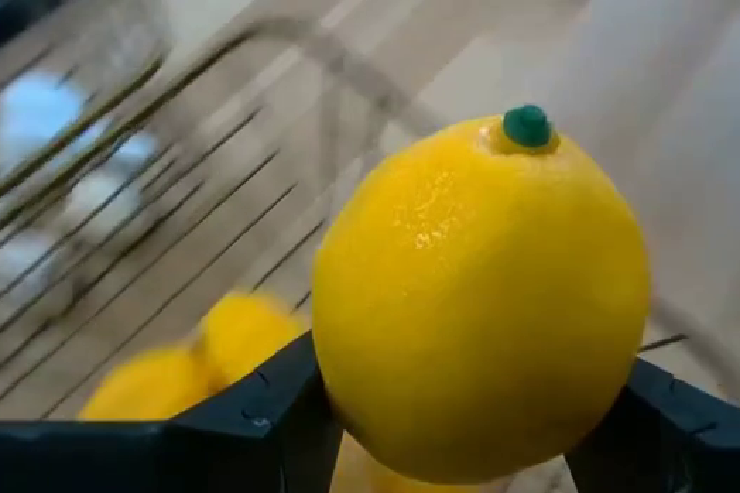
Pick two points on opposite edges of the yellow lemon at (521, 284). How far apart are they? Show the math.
Real size ≈ 5.4 cm
Endpoints: (317, 360), (643, 240)
Size in pixels = sqrt((643 - 317)^2 + (360 - 240)^2) = 347 px
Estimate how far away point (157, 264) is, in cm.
27.5
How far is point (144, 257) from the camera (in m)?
0.28
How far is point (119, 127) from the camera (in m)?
0.30
